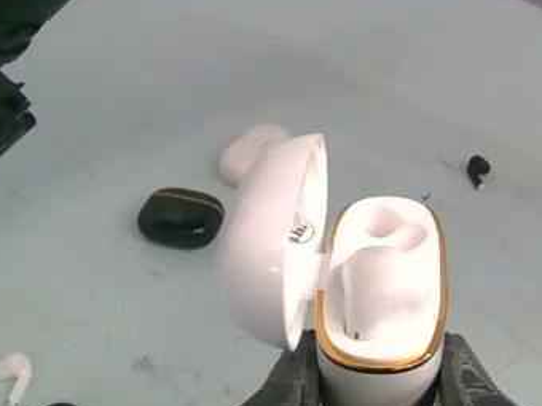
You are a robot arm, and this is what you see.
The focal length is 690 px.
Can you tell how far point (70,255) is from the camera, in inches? 18.6 in.
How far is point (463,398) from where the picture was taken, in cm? 9.9 cm.
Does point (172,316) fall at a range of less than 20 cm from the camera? Nope.
